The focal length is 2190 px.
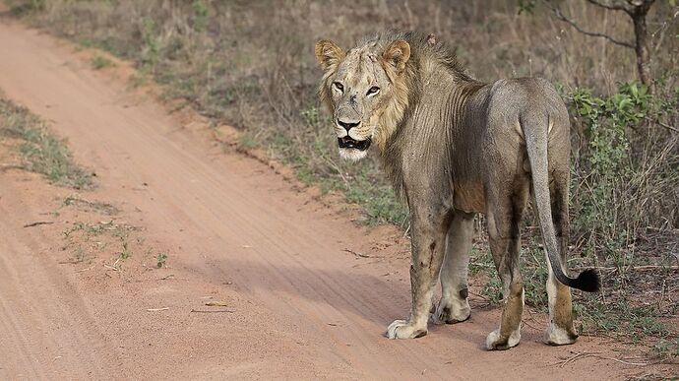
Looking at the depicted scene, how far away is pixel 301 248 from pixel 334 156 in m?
3.68

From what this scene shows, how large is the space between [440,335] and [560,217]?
158 cm

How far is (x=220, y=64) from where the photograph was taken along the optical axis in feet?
87.6

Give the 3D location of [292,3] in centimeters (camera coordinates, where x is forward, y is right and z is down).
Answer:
(3237, -69, -276)

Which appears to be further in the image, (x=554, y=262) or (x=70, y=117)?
(x=70, y=117)

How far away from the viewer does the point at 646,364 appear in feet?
35.3

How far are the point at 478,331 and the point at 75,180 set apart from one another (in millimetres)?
7561

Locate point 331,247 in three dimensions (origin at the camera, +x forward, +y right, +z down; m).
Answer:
(16.66, -0.06, 0.43)

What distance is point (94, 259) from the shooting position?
1545cm

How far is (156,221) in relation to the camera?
17875 mm

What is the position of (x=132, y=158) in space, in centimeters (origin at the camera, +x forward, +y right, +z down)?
(2173, -205, -32)

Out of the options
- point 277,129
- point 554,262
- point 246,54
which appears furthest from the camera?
point 246,54

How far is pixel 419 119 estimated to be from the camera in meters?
12.6

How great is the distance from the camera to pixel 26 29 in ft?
112

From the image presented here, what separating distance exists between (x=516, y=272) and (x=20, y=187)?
8.27 m

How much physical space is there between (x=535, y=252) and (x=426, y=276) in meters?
2.37

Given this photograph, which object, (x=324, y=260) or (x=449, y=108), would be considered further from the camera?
(x=324, y=260)

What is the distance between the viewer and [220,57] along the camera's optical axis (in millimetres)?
27484

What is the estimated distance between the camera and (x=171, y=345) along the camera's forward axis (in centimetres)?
1213

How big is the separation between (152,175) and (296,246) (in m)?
4.19

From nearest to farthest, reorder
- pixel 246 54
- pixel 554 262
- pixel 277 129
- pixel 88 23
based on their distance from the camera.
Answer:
pixel 554 262 → pixel 277 129 → pixel 246 54 → pixel 88 23

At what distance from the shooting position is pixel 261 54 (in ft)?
89.4

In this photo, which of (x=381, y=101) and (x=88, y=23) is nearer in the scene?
(x=381, y=101)
